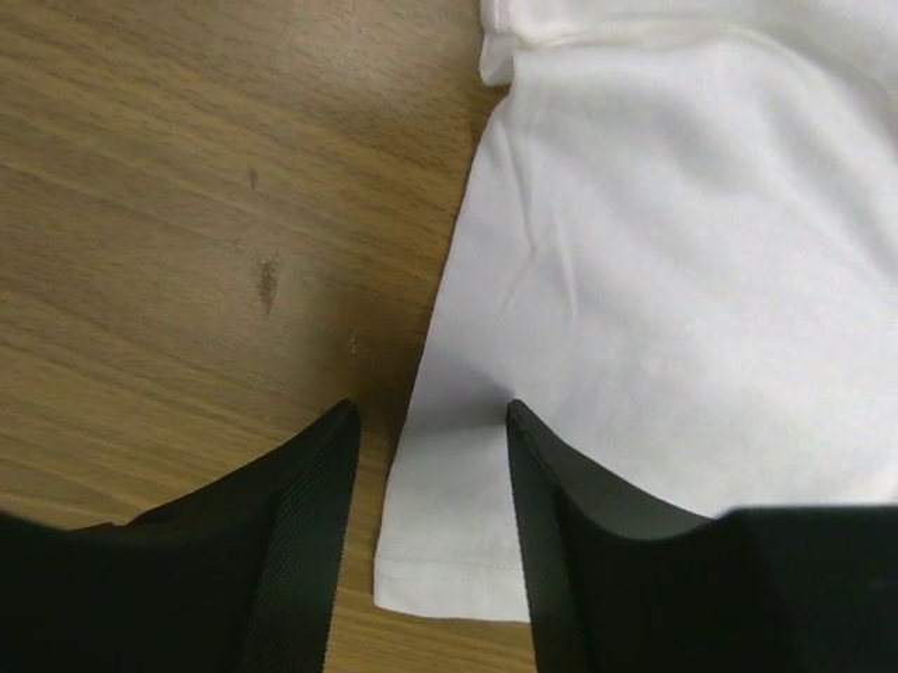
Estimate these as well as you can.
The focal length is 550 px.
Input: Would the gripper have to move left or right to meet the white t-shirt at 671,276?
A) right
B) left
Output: A
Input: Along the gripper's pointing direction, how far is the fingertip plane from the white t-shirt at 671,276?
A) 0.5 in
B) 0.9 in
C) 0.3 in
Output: B
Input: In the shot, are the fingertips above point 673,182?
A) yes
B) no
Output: B
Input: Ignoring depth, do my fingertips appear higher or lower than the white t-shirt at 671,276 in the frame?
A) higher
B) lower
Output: B
